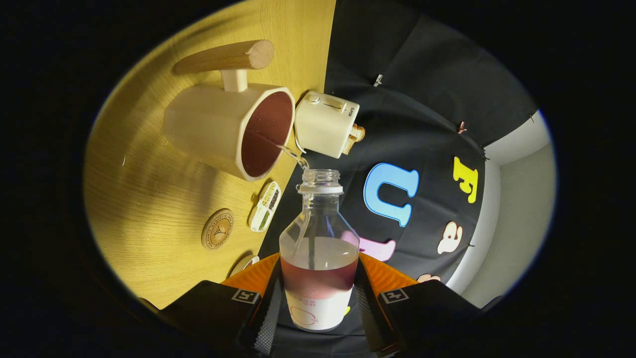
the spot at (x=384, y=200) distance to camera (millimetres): 737
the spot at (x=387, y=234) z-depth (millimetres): 705
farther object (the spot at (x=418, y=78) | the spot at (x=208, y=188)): spot at (x=418, y=78)
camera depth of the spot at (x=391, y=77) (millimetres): 707
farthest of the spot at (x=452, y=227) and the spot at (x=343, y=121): spot at (x=452, y=227)
